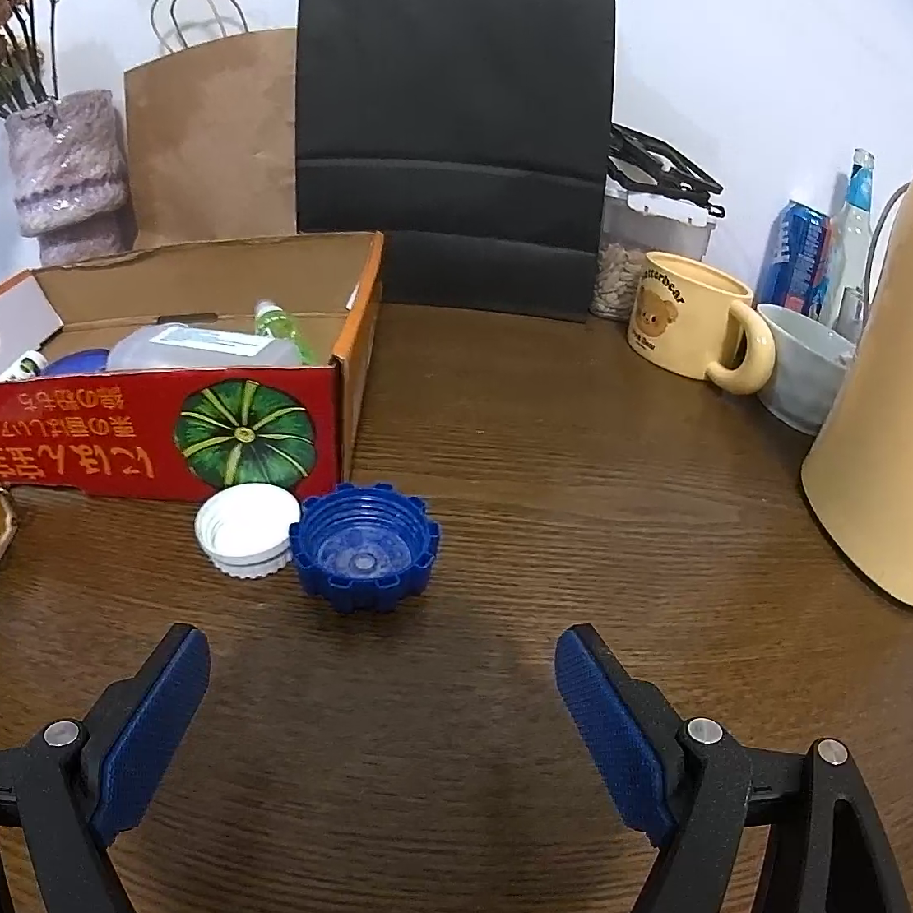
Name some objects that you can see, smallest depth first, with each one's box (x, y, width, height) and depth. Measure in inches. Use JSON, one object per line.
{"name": "blue plastic cap", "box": [554, 631, 123, 217], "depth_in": 2.7}
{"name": "blue plastic cap", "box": [290, 484, 151, 130], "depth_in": 7.1}
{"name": "white plastic cap", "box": [195, 484, 106, 95], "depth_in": 7.3}
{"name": "yellow mug", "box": [627, 252, 149, 143], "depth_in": 11.8}
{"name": "flower vase", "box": [5, 90, 124, 174], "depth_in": 13.6}
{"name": "brown paper bag", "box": [125, 29, 171, 219], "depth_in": 14.2}

